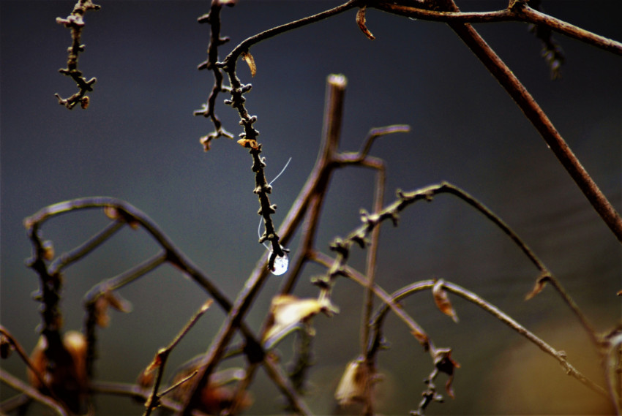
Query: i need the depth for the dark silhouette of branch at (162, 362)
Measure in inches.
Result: Around 3.9 in
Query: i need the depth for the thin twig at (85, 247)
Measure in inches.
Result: Around 5.3 in
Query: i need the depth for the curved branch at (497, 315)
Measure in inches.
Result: Around 3.8 in
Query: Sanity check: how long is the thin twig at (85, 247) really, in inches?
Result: Around 0.8 in
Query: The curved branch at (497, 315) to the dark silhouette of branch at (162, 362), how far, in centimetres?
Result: Around 6.0 cm
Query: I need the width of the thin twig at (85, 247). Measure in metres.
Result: Around 0.003 m
